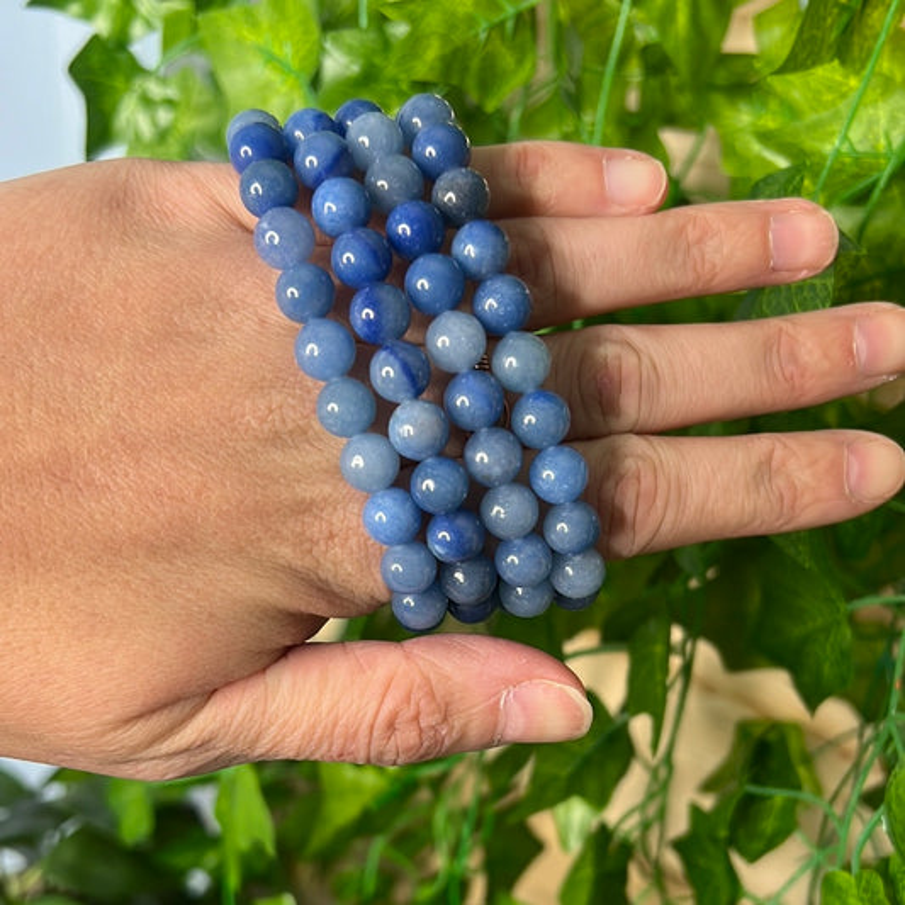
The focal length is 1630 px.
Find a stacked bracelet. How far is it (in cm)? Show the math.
Position in the image: (466, 303)
Endpoints: (313, 109), (527, 613)
Size in pixels = √((527 - 313)² + (613 - 109)²) = 548 px
Real size ≈ 7.5 cm
Depth = focal length × real size / size in pixels = 1630 × 7.5 / 548 = 22.3 cm
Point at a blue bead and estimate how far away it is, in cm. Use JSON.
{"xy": [284, 238], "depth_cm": 22.4}
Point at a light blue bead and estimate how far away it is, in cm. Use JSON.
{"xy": [345, 406], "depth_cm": 21.9}
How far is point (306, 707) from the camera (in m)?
0.225
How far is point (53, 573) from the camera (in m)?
0.219
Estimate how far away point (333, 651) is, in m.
0.229
